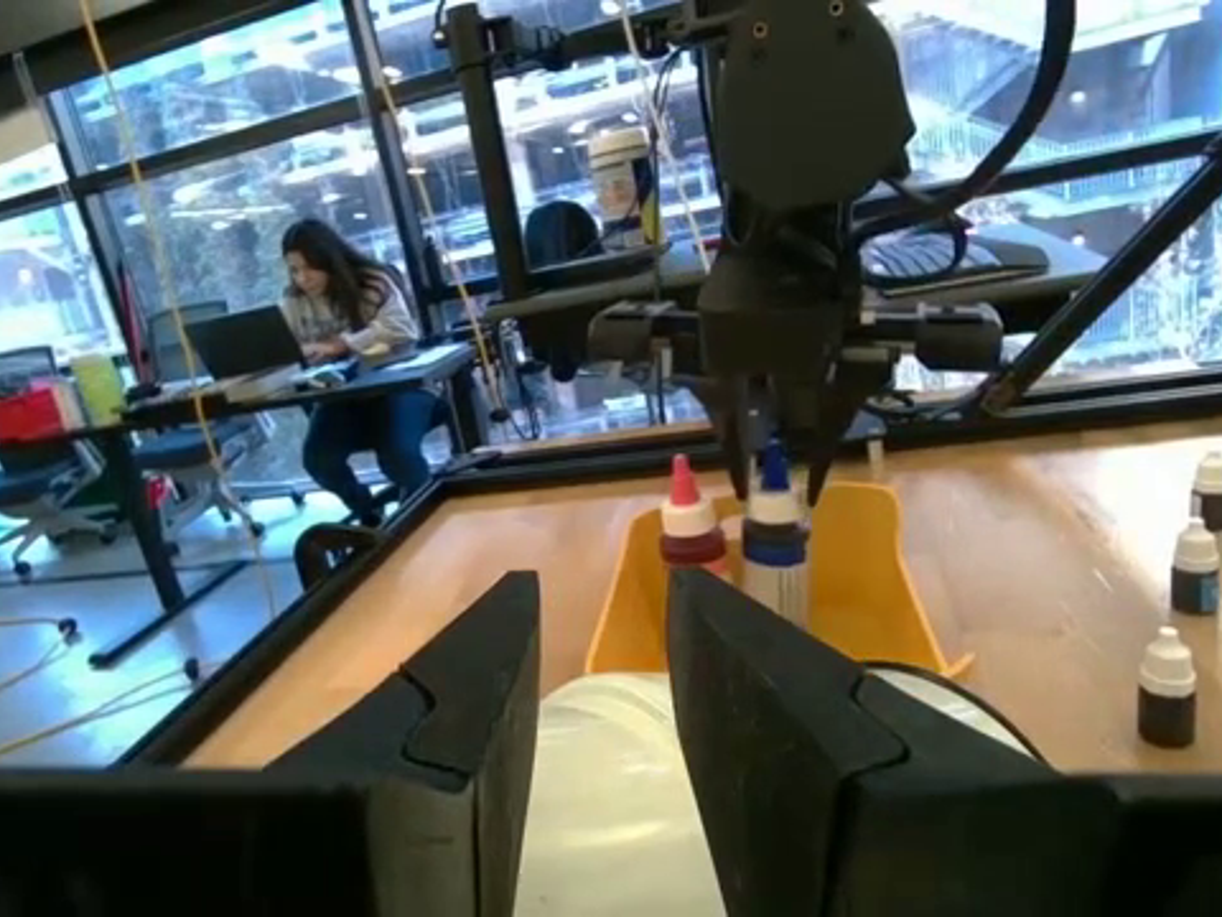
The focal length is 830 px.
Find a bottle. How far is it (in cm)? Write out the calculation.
Location: (1169, 661)
Edge pixels: (1167, 627), (1167, 747)
Span in the image = 747 − 627 = 120 px
Actual span ≈ 5.3 cm
Distance from the camera = focal length × actual span ÷ span in the image = 830 × 5.3 ÷ 120 = 36.7 cm
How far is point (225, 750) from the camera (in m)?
0.504
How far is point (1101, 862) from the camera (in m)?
0.035
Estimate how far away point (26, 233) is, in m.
3.814
